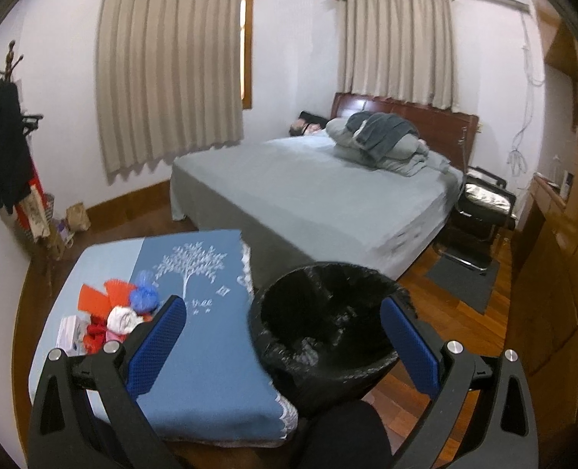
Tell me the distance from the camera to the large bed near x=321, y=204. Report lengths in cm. about 102.3 centimeters
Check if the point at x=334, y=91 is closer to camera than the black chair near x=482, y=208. no
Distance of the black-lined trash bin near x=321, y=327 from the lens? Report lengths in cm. about 58.8 centimeters
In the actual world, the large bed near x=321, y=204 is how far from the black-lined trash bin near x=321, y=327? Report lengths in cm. about 57.9 centimeters
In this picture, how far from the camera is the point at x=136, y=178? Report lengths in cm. about 197.8 centimeters
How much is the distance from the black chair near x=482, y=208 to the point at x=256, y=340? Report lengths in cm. about 158.0 centimeters
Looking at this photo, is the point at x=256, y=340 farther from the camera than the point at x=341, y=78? no
